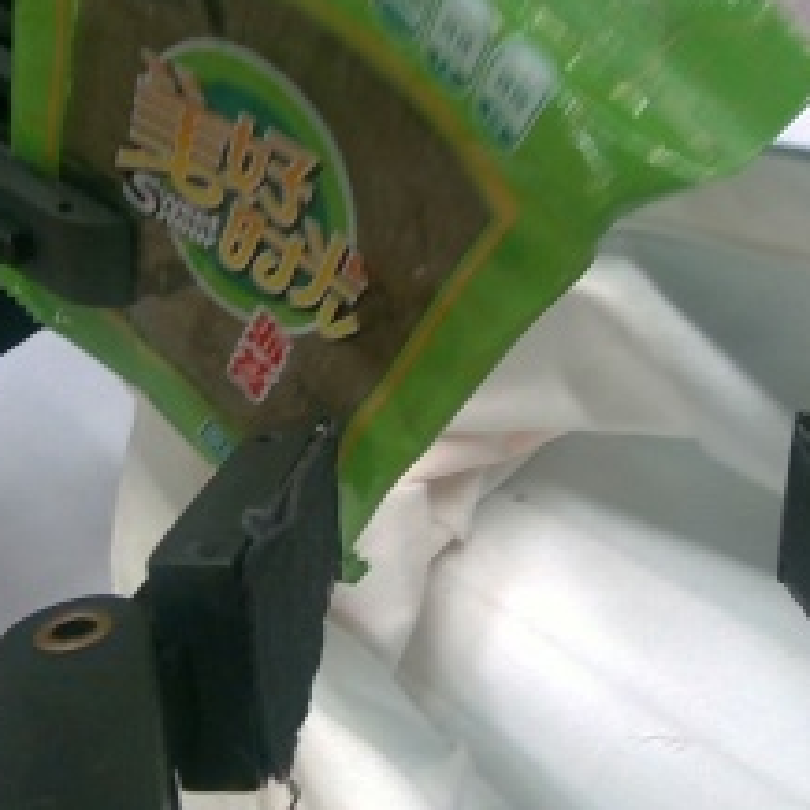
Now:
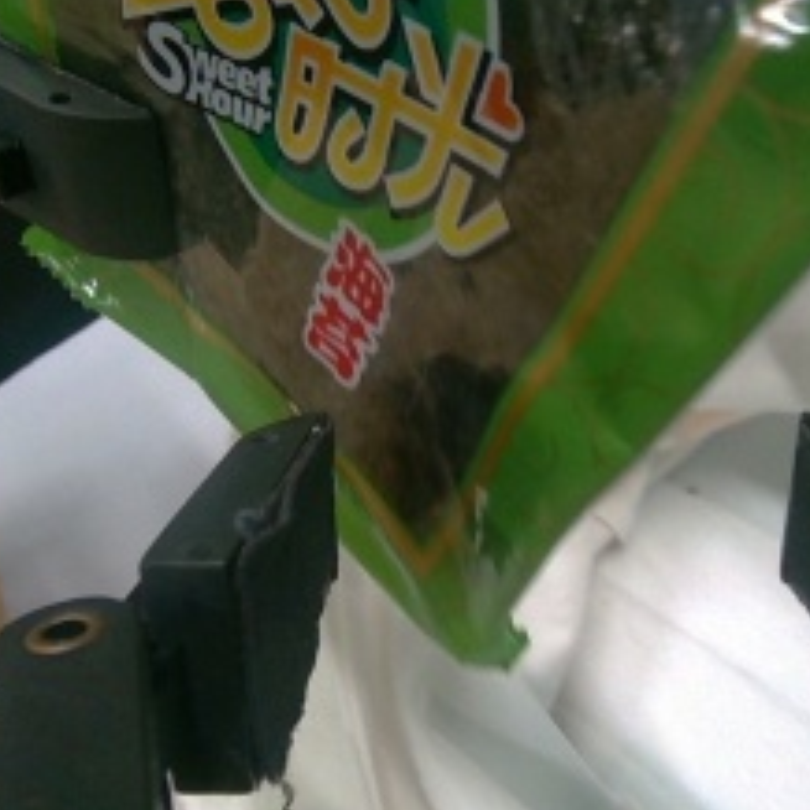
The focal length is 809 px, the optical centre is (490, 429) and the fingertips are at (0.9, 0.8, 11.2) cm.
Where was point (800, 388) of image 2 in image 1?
[591, 411]
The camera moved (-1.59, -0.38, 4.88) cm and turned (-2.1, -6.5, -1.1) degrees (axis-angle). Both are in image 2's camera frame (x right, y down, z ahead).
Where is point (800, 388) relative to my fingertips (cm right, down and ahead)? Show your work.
In image 1: (591, 411)
Lens distortion: small
Without the rotation = (591, 411) rotated by (2.1, 6.5, 1.1) degrees = (687, 383)
Shift in x = 687 - 800 = -113 px
Pixels from centre = 687 - 490 = 197 px
Depth = (focal length * move right - pixels from centre * move ahead) / shift = (809 * (-1.59) - 197 * 4.88) / (-113) = (-1286.31 - 961.36) / (-113) = -2247.67 / (-113) = 19.9 cm
Right of the camera = (x - centre x) * depth / focal length = (800 - 490) * 19.9 / 809 = 7.6 cm
Down from the camera = (y - centre y) * depth / focal length = (388 - 429) * 19.9 / 809 = -1.0 cm
From the fingertips = (right, down, depth) - fingertips = (7.6, -1.0, 19.9) - (0.9, 0.8, 11.2) = (6.7, -1.8, 8.7) cm
Would the fingertips close on that exact spot? no
